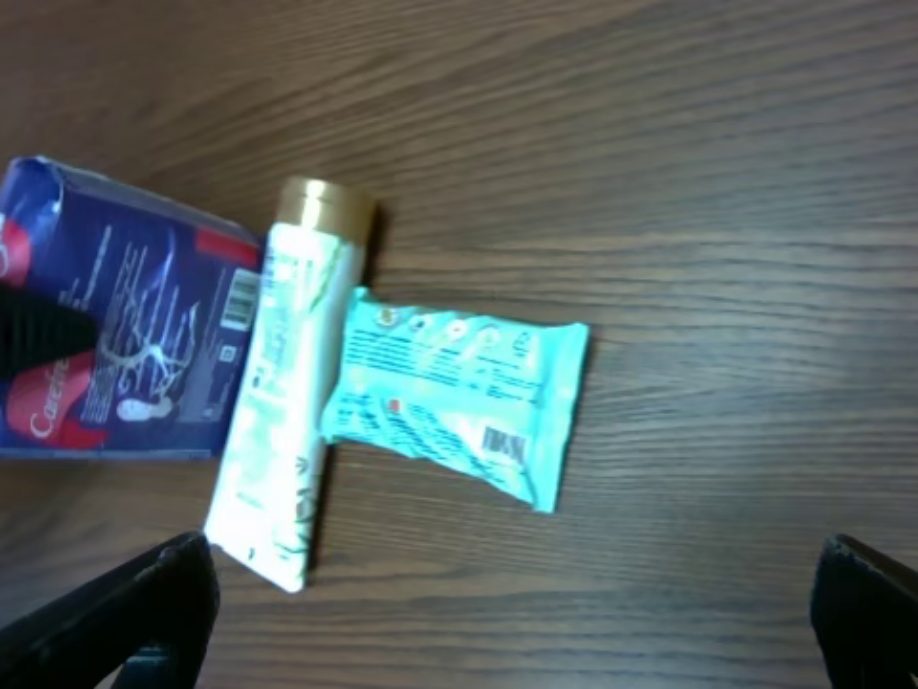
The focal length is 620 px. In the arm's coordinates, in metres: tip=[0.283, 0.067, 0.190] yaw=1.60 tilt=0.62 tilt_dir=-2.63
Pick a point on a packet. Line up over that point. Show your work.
Packet: at (459, 381)
Where the gripper would land: (650, 467)
Error right in the image ≈ -0.086 m
Error up in the image ≈ 0.040 m
Image right, in the arm's axes = (cos(yaw), sin(yaw)) = (cos(1.60), sin(1.60)) = (-0.029, 1.000)
Image up, in the arm's axes = (-sin(yaw), cos(yaw)) = (-1.000, -0.029)
Move = error right * image right + error up * image up = -0.086 * (-0.029, 1.000) + 0.040 * (-1.000, -0.029) = (-0.038, -0.087) m
Goal = tip + move = (0.283, 0.067) + (-0.038, -0.087) = (0.245, -0.020) m
Length of the move = sqrt((-0.038)^2 + (-0.087)^2) = 0.095 m
Already lined up (within 0.02 m)? 0.095 >= 0.02, so no
